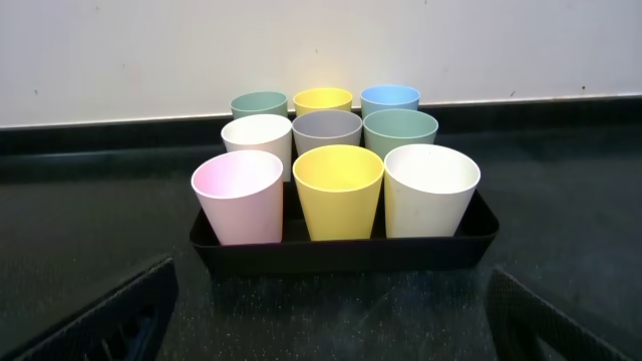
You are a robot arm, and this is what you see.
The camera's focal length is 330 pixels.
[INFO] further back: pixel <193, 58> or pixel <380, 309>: Pixel <193, 58>
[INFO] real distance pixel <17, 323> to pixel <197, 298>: 5.6 in
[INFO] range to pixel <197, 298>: 10.8 in
